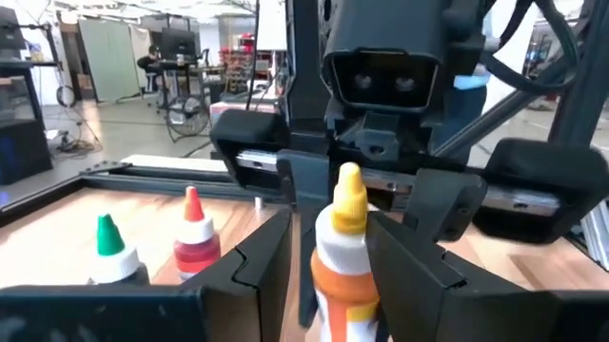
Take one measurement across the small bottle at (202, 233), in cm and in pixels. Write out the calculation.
True span ≈ 2.8 cm
Edges: (177, 233), (216, 233)
Span in the image = 216 - 177 = 39 px
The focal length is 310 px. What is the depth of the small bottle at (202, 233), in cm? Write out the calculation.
Depth = focal length * true span / span in the image = 310 * 2.8 / 39 = 22.3 cm
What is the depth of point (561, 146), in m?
0.129
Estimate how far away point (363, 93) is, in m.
0.140
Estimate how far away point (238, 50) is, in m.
4.885
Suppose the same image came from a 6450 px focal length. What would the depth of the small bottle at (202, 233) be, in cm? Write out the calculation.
Depth = focal length * true span / span in the image = 6450 * 2.8 / 39 = 463.1 cm
